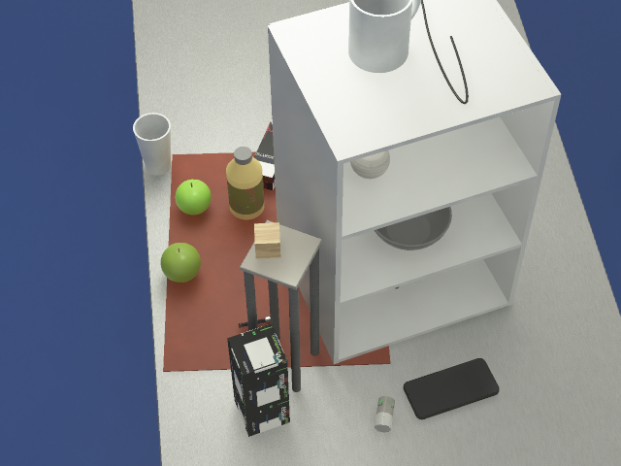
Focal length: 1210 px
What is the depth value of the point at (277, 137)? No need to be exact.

The point at (277, 137) sits about 183 cm away.

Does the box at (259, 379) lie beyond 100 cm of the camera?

Yes.

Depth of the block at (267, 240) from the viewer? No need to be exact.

Estimated at 167 cm.

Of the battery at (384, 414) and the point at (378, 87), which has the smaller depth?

I'd say the point at (378, 87).

